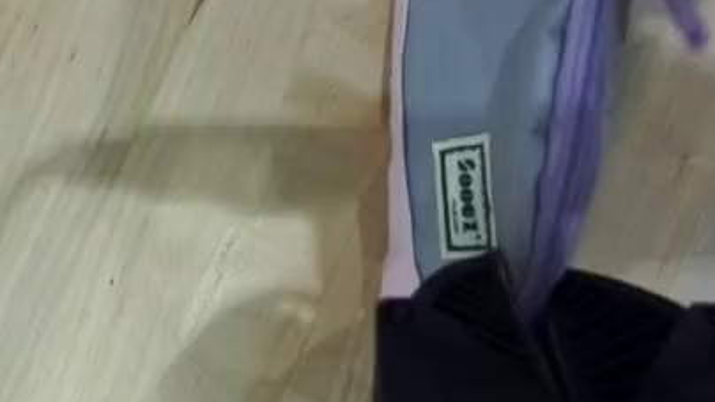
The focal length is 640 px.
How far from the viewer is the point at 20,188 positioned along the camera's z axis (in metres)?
0.247

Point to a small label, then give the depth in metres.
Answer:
[461, 197], 0.201 metres

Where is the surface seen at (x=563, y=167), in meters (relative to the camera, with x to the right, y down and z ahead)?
(0.057, -0.009, 0.178)

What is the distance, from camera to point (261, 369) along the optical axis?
0.825 feet

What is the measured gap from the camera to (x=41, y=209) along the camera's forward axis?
0.247 m

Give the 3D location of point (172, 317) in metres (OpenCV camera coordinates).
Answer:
(-0.072, 0.046, 0.249)

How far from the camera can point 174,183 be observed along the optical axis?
25.4cm

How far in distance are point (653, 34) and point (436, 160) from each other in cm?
14.2

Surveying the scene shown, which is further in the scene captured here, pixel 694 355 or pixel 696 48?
pixel 696 48

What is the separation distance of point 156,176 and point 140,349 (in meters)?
0.067

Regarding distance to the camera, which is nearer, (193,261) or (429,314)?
(429,314)

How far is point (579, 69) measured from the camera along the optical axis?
0.180 m

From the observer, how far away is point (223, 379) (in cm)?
24.9

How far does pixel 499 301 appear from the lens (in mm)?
153

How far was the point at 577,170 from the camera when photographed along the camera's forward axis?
178 millimetres

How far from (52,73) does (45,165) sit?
0.117 ft

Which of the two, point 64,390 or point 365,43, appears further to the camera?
point 365,43

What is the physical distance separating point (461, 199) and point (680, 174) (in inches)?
5.30
